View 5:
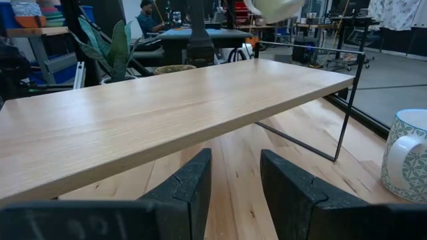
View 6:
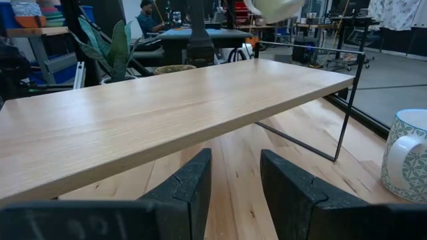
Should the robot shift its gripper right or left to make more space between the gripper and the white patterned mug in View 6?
Left
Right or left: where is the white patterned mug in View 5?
Right
